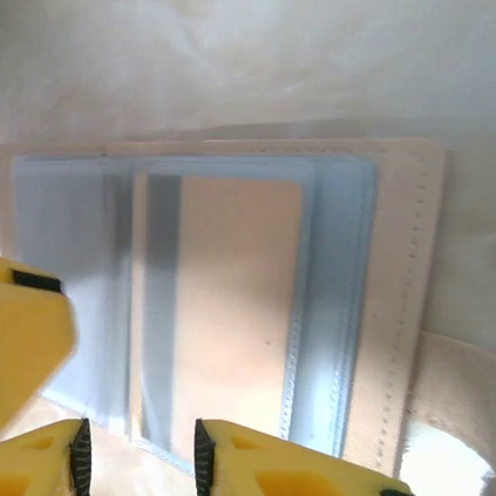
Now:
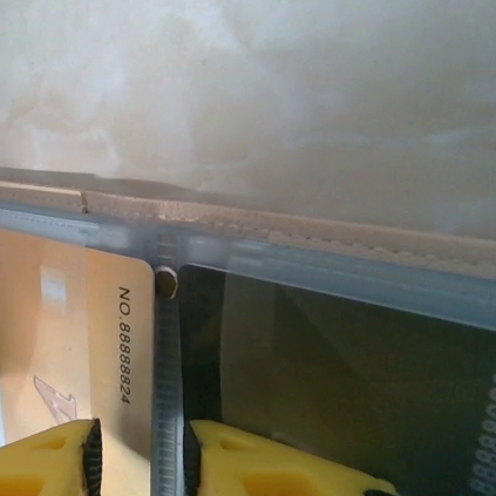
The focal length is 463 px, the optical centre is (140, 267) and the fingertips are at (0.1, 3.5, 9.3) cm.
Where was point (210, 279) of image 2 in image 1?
[173, 185]
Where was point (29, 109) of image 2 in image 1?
[67, 100]
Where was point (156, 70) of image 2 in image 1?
[147, 69]
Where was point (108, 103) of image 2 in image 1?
[119, 91]
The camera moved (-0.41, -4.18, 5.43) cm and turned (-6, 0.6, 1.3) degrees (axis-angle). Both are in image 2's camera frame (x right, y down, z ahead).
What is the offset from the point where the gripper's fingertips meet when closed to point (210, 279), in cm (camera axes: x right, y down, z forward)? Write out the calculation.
Same point in image 1: (173, 185)
Lens distortion: small
Without the rotation = (173, 185) rotated by (6, -0.6, -1.3) degrees = (166, 133)
Parallax in y = 133 - 279 = -146 px
Pixels from centre = 133 - 267 = -134 px
Depth = (focal length * move down - pixels from centre * move ahead) / parallax = (463 * (-4.18) - (-134) * 5.43) / (-146) = (-1935.34 - (-727.62)) / (-146) = -1207.72 / (-146) = 8.3 cm
Right of the camera = (x - centre x) * depth / focal length = (210 - 140) * 8.3 / 463 = 1.3 cm
Down from the camera = (y - centre y) * depth / focal length = (279 - 267) * 8.3 / 463 = 0.2 cm
Offset = (right, down, depth) - fingertips = (1.3, 0.2, 8.3) - (0.1, 3.5, 9.3) = (1.2, -3.3, -1.0) cm
If I closed now, would that point be between the fingertips? no
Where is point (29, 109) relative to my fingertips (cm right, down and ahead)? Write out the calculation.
Same point in image 1: (67, 100)
Lens distortion: small
Without the rotation = (67, 100) rotated by (6, -0.6, -1.3) degrees = (54, 44)
Parallax in y = 44 - 109 = -65 px
Pixels from centre = 44 - 267 = -223 px
Depth = (focal length * move down - pixels from centre * move ahead) / parallax = (463 * (-4.18) - (-223) * 5.43) / (-65) = (-1935.34 - (-1210.89)) / (-65) = -724.45 / (-65) = 11.1 cm
Right of the camera = (x - centre x) * depth / focal length = (29 - 140) * 11.1 / 463 = -2.7 cm
Down from the camera = (y - centre y) * depth / focal length = (109 - 267) * 11.1 / 463 = -3.8 cm
Offset = (right, down, depth) - fingertips = (-2.7, -3.8, 11.1) - (0.1, 3.5, 9.3) = (-2.8, -7.3, 1.8) cm
If I closed now, would that point be between the fingertips? no
